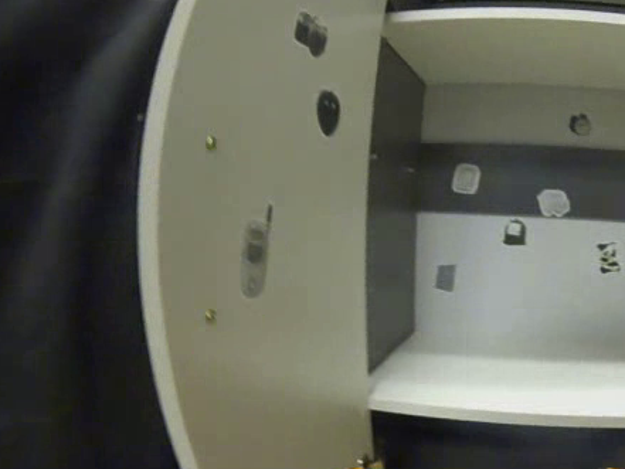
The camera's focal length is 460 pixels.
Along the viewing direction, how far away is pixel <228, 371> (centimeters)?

24.4 centimetres

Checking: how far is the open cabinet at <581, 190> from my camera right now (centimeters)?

54.9 centimetres

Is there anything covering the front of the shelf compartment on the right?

No, the compartment's front is open and its inside can be seen.

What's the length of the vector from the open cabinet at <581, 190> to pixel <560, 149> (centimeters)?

7.5 centimetres

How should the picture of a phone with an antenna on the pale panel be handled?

It looks like a flat sticker or print, so don't try to grasp it like a real phone.

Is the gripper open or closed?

Can't tell from this view.

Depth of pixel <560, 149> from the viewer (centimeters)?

56.2 centimetres

